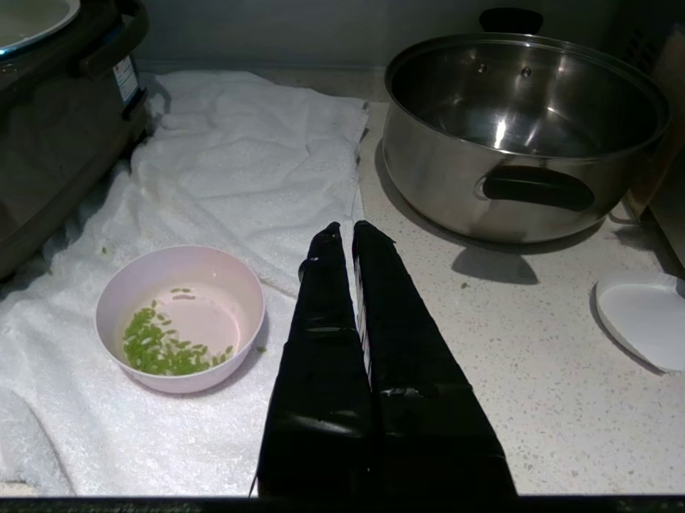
| the bowl at 180,317 observed depth | 13.6 inches |
| viewer distance to pixel 431,257 | 15.5 inches |
| pixel 440,96 or pixel 192,473 nearer camera | pixel 192,473 |
